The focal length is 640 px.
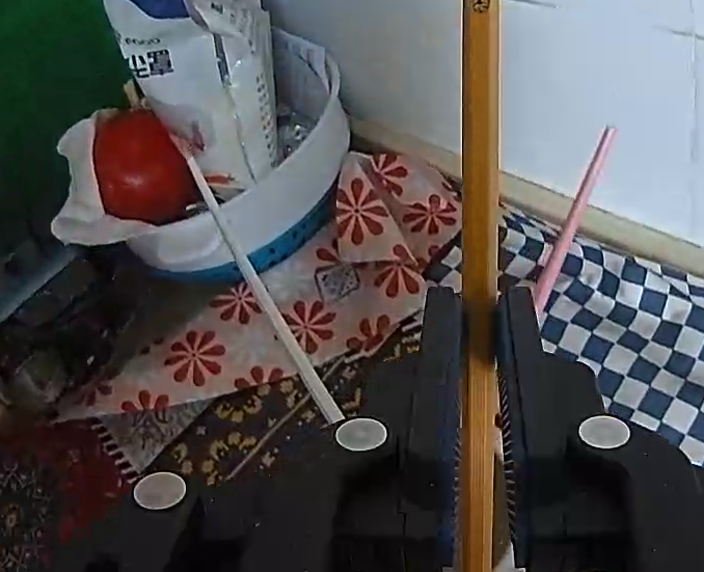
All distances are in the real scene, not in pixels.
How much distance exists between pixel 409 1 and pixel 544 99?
95 millimetres

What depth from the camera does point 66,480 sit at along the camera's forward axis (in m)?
0.41

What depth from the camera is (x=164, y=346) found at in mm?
428

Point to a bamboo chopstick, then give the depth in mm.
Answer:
[479, 107], 122 mm

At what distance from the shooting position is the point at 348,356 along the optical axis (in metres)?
0.40

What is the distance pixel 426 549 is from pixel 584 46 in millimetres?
255

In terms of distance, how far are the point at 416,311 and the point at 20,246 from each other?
326mm

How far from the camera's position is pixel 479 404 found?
12.5cm

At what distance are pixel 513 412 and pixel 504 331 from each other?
0.02 metres

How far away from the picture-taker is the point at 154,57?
323 mm

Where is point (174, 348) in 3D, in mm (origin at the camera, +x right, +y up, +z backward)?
(-120, -45, -424)

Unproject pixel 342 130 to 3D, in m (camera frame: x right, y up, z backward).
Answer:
(-0.007, 0.101, -0.412)

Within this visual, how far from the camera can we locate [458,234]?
43.1 cm

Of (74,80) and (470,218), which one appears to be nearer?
(470,218)

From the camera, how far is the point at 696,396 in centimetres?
29.7

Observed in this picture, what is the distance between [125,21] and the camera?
308mm

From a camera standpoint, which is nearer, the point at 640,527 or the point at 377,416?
the point at 640,527

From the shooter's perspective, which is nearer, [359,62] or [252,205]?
[252,205]
